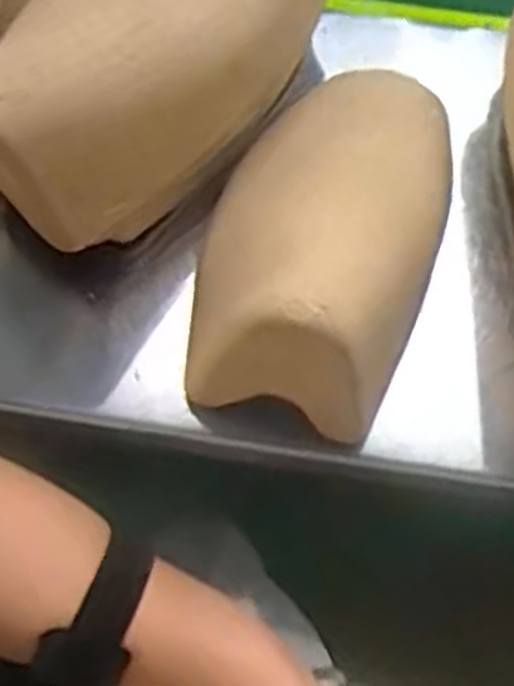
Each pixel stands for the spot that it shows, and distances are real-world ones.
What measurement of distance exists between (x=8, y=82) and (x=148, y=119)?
6.1cm

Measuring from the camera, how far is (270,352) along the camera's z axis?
34.6cm

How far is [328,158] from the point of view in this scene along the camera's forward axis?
387 millimetres

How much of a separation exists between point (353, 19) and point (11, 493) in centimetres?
30.1

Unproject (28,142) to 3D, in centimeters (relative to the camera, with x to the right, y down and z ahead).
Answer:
(-8.6, -7.6, 34.2)

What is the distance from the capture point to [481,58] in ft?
1.64

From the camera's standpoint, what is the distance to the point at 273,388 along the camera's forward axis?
0.37 meters

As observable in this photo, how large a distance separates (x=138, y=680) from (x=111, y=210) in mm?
192

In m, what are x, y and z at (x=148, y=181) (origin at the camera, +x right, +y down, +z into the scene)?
(-0.046, -0.070, 0.389)

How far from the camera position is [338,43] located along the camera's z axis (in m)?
0.48

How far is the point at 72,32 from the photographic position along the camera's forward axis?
342 millimetres

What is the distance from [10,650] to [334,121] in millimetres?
257

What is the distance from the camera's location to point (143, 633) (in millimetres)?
385

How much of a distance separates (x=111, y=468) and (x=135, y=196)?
21.4cm

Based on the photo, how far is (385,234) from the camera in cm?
36.3

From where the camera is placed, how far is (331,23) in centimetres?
48.2

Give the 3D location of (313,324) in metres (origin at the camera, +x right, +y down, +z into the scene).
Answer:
(0.020, -0.007, 0.328)
